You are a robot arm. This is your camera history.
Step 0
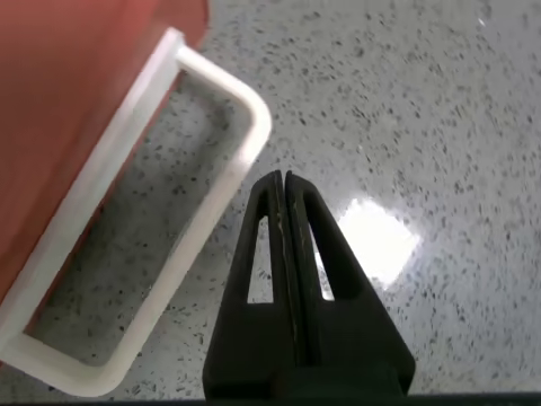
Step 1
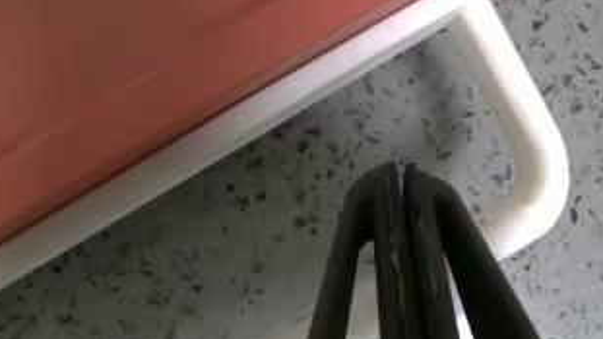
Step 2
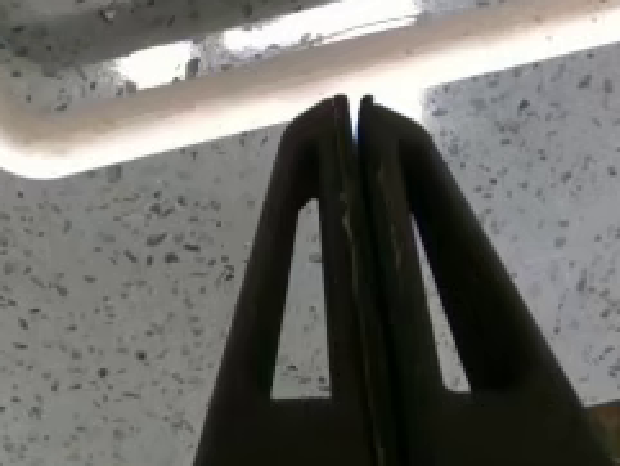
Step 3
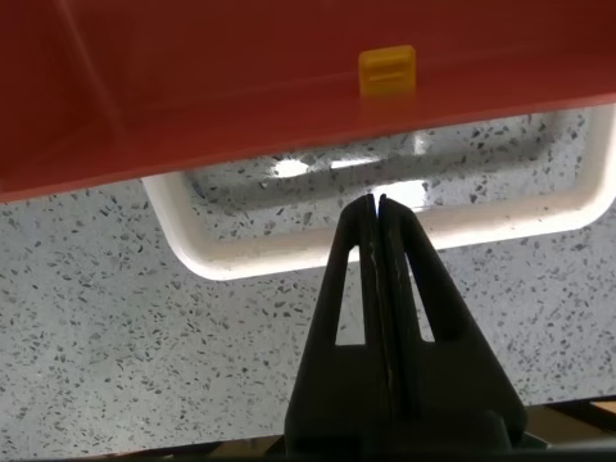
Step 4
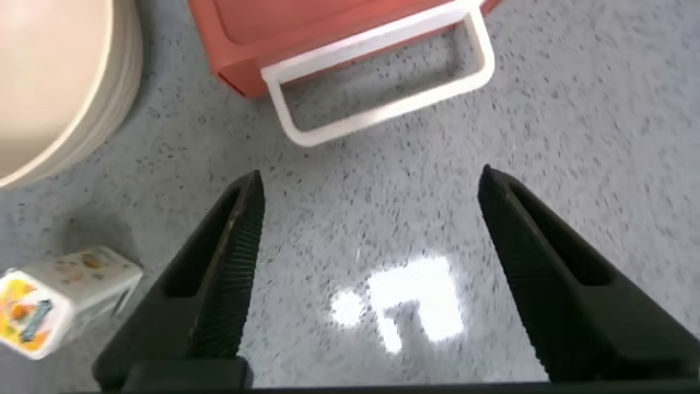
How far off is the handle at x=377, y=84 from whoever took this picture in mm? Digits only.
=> 277
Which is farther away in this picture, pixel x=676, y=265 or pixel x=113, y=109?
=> pixel x=676, y=265
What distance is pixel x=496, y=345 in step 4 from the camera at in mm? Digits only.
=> 289
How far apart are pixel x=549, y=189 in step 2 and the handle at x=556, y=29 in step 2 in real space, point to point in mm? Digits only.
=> 73
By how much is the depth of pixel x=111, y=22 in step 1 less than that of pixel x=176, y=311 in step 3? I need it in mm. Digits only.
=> 106
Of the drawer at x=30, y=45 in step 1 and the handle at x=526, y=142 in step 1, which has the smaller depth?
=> drawer
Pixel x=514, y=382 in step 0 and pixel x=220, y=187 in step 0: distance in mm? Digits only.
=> 216
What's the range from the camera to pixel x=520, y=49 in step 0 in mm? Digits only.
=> 216
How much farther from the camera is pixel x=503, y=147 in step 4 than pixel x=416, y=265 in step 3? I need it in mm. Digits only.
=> 179
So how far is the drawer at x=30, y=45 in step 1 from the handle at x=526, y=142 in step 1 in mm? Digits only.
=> 93
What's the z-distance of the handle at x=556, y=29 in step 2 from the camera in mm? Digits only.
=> 158
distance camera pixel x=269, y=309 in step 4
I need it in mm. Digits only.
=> 284
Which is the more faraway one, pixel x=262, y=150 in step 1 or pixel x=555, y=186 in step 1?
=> pixel x=262, y=150 in step 1
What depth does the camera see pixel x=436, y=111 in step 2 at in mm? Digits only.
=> 206
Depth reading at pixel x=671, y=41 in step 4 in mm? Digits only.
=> 280
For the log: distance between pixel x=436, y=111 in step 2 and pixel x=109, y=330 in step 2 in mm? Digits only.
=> 105
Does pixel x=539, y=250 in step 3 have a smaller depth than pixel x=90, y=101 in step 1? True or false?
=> false
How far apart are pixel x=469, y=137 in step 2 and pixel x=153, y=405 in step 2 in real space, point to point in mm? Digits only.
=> 118
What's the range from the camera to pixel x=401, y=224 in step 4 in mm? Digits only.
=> 283
